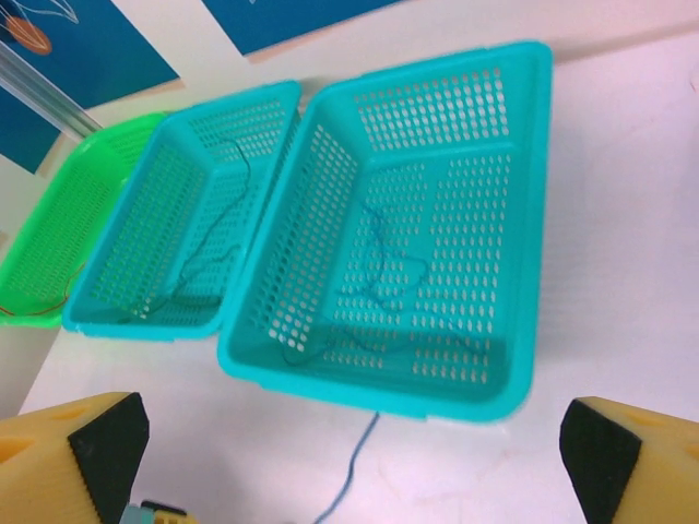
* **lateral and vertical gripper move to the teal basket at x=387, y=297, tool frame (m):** 0.037 right; 0.163 down
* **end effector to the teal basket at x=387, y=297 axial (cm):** 31.7
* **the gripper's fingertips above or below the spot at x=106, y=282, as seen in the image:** below
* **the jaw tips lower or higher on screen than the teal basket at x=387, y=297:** lower
